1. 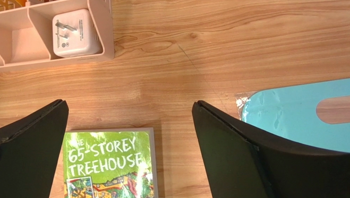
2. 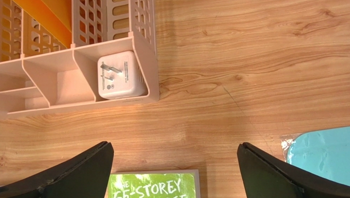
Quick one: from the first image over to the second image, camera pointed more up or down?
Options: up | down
up
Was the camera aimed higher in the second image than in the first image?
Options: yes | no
yes
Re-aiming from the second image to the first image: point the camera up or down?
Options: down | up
down
